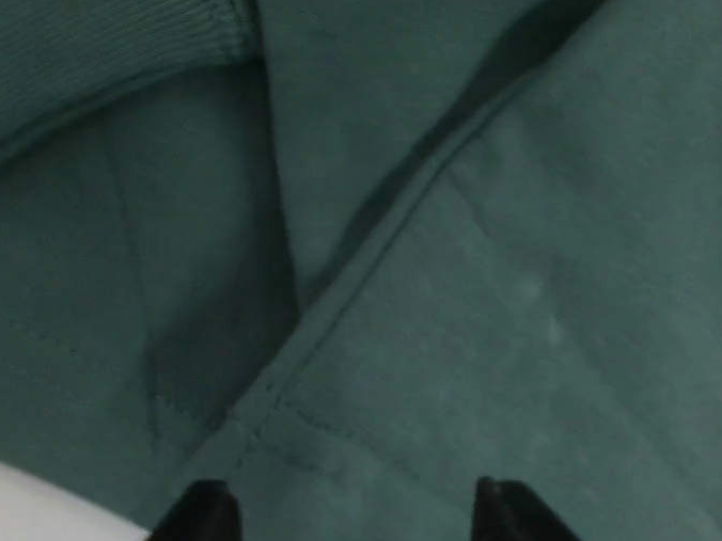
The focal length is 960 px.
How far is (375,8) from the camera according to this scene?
0.435 feet

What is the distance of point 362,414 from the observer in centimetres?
15.2

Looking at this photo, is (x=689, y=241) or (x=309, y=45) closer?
(x=309, y=45)

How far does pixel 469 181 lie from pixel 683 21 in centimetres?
3.9

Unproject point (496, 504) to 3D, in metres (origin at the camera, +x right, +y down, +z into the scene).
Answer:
(0.016, 0.028, 0.114)

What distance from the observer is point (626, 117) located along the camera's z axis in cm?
14.7

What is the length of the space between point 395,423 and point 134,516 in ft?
0.144

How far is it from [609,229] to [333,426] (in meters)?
0.053

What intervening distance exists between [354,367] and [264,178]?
0.032m

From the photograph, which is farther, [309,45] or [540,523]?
[309,45]

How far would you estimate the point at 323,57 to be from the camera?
132mm

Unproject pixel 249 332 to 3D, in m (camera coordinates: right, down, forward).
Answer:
(-0.017, 0.009, 0.145)

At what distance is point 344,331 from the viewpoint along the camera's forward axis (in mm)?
148

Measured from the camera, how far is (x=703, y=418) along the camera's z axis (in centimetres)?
16.6

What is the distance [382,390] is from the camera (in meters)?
0.151

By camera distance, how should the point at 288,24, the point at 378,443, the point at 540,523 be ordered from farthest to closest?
1. the point at 378,443
2. the point at 288,24
3. the point at 540,523

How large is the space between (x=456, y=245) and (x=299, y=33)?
4.0cm

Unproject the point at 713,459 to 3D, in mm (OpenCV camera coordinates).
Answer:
(62, 33, 170)

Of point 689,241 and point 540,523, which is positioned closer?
point 540,523

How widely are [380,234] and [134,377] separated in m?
0.043

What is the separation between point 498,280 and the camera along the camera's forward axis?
0.151 meters

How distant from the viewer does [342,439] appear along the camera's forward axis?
152 mm

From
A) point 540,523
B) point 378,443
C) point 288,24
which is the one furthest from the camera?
point 378,443
